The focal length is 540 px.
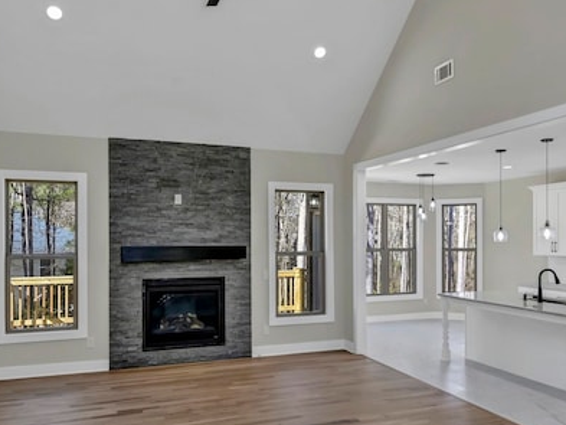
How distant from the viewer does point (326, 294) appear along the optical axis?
285 inches

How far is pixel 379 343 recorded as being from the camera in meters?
7.60

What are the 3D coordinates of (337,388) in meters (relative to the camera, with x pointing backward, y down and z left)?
(-5.33, 1.74, -0.55)

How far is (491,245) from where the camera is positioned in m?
9.64

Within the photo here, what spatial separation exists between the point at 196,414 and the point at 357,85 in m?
4.00

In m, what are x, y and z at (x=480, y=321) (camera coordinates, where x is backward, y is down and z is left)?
(-6.28, 1.29, -2.33)

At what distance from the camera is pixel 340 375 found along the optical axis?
584 cm

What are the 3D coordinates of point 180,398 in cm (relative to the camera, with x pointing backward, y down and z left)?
(-508, 174, 95)

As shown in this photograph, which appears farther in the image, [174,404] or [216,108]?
[216,108]

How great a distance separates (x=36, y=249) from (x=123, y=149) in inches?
57.8

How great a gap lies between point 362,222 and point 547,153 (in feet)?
7.96

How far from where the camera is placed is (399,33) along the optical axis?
5873 mm

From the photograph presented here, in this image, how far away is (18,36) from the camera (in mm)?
5147

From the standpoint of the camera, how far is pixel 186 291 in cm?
657

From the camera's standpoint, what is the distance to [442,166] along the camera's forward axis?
755 cm

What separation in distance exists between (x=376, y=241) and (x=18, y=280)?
5954mm

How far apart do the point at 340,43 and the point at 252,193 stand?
2.14 metres

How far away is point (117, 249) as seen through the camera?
627 centimetres

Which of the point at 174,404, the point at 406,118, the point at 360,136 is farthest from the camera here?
the point at 360,136

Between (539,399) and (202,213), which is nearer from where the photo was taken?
(539,399)

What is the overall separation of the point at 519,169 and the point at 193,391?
18.9ft

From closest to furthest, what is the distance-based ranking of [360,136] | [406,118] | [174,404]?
[174,404] < [406,118] < [360,136]

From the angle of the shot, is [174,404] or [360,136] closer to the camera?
[174,404]
